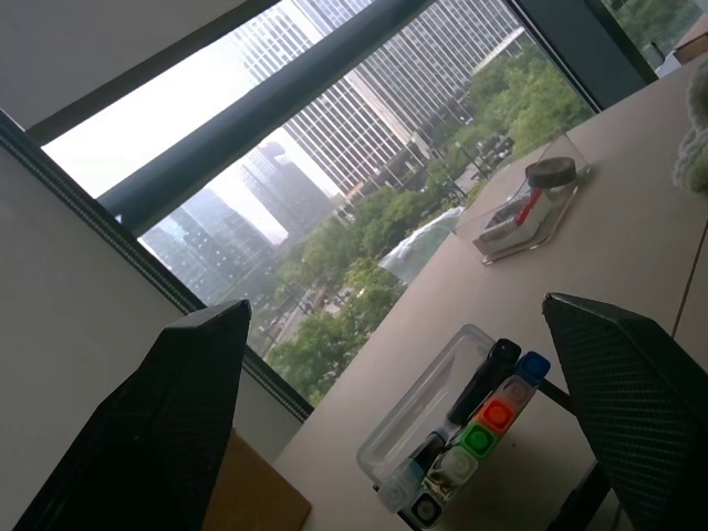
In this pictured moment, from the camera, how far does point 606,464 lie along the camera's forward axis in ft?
0.260

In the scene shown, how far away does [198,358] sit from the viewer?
0.072m

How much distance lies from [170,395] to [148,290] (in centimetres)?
80.1

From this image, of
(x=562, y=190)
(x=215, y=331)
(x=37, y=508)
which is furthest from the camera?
(x=562, y=190)

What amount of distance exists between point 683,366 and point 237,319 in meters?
0.079

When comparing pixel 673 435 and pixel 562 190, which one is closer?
pixel 673 435

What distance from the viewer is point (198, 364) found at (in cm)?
7.2

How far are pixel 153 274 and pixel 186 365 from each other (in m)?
0.819

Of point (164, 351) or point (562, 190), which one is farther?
point (562, 190)

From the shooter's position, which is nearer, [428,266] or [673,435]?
[673,435]

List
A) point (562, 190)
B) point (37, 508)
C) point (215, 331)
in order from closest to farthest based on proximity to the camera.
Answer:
1. point (37, 508)
2. point (215, 331)
3. point (562, 190)

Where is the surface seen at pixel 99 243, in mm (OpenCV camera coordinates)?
(-436, -41, 741)

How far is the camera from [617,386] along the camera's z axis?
0.074 m

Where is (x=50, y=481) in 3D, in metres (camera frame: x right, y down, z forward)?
(-0.040, 0.028, 0.057)

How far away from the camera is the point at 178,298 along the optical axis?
82.2cm

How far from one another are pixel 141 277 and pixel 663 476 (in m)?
0.833

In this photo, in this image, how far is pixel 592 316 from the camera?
0.082m

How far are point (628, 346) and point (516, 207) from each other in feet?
1.646

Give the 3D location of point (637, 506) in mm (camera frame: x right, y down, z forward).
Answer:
(46, 39, 70)

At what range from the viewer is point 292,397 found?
2.704 feet

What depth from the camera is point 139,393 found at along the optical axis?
0.063 m

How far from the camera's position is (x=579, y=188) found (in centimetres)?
51.0
